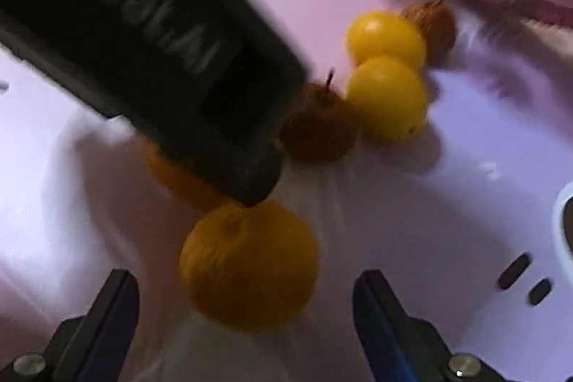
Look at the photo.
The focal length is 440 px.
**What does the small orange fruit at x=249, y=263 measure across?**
Roughly 39 millimeters.

